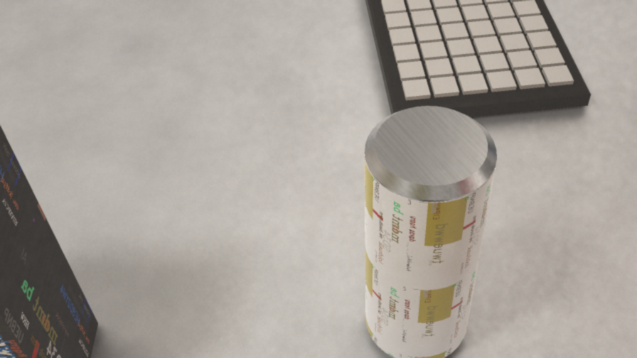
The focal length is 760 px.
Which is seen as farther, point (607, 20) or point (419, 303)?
point (607, 20)

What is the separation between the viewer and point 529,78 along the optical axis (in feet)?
1.658

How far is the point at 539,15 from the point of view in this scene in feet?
1.820

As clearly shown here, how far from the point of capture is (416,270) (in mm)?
326

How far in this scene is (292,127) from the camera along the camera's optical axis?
1.673 ft

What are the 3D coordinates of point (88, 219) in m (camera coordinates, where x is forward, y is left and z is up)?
(0.464, 0.140, -0.025)

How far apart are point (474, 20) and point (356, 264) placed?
0.223 m

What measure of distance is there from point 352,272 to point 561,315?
114 millimetres

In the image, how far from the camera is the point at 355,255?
1.431ft

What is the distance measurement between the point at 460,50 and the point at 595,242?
0.168 metres

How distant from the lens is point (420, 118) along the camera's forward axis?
31.6 centimetres

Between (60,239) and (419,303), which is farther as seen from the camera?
(60,239)

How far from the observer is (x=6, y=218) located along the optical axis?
1.005 ft

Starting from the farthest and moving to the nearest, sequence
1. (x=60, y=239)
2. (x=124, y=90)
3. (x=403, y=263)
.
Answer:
(x=124, y=90) > (x=60, y=239) > (x=403, y=263)

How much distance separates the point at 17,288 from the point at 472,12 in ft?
1.240

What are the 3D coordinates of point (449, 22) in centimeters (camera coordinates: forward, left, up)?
(55.2, -9.5, 11.3)

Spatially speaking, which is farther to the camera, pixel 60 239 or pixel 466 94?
pixel 466 94

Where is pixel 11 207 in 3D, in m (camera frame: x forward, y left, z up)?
(0.311, 0.125, -0.011)

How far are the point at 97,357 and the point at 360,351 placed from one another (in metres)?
0.138

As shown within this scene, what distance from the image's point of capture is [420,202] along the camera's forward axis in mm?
293

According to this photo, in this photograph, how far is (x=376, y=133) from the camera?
31.1cm

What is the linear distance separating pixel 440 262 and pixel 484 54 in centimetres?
24.8

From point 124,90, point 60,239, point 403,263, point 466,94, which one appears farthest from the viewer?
point 124,90
